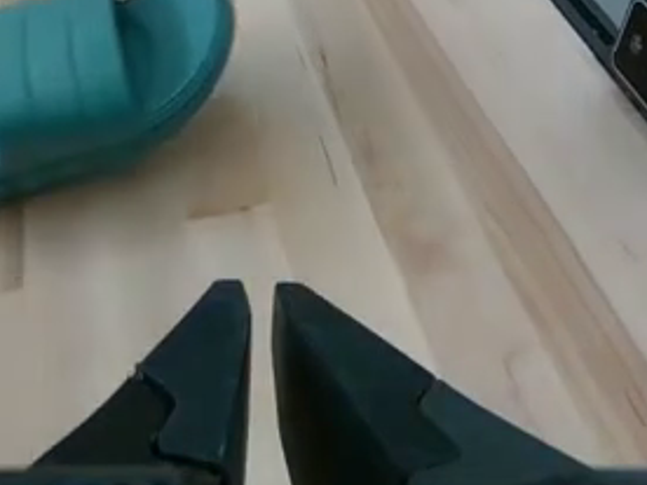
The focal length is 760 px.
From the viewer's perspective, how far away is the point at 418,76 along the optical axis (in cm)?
43.1

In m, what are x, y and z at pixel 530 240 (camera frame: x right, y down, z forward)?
(0.091, -0.002, 0.366)

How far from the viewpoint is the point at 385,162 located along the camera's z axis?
0.397m

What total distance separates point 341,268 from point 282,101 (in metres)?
0.116

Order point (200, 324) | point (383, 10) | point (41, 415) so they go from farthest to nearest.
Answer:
point (383, 10)
point (41, 415)
point (200, 324)

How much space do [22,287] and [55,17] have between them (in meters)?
0.141

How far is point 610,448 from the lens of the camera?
1.021ft

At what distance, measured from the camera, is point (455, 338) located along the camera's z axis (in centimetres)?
34.1

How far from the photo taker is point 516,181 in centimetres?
38.5

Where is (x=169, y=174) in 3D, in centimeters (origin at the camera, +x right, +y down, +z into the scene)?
(-8.4, -3.7, 40.4)

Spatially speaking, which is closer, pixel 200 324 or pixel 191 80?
pixel 200 324

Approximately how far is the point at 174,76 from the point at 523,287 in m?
0.191

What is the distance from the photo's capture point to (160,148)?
415mm

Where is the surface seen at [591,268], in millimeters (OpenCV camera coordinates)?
(114, 10, 355)

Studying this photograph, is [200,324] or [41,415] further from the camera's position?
[41,415]

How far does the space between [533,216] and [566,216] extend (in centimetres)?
1.4

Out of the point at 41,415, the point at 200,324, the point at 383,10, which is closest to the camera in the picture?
the point at 200,324

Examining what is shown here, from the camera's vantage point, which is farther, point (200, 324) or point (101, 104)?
point (101, 104)

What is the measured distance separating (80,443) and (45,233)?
350mm

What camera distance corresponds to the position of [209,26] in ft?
1.247

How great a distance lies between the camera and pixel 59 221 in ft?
1.283

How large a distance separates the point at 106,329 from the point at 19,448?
0.214 feet

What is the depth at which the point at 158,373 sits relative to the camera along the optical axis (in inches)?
2.96
